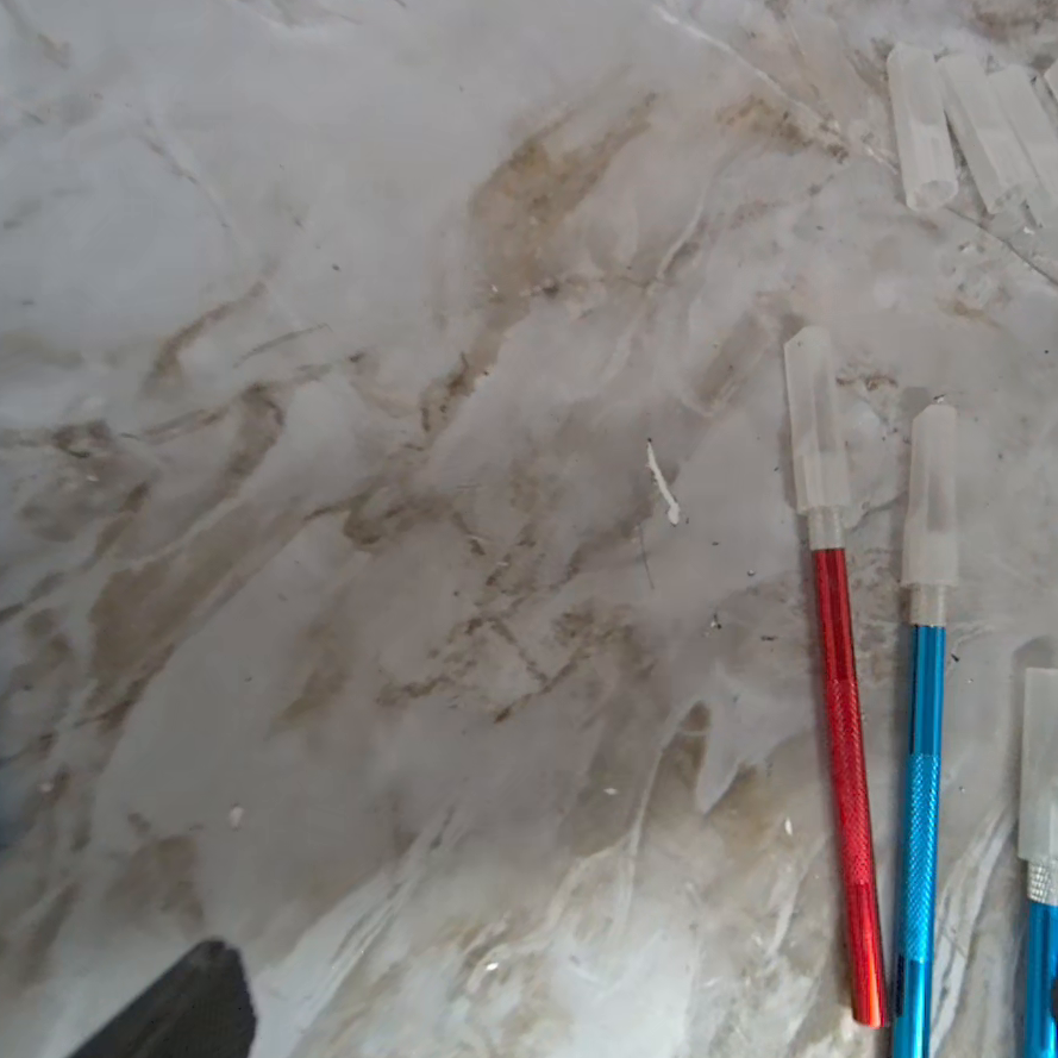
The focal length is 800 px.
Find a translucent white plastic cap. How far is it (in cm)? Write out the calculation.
Location: (821, 456)
Opposite edges: (808, 327), (825, 546)
Size in the image = √((825 - 808)² + (546 - 327)²) = 220 px
True size ≈ 4.8 cm
Distance from the camera = focal length × true size / size in the image = 800 × 4.8 / 220 = 17.5 cm
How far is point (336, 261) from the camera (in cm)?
18.4
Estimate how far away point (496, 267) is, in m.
0.189
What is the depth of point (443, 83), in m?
0.195
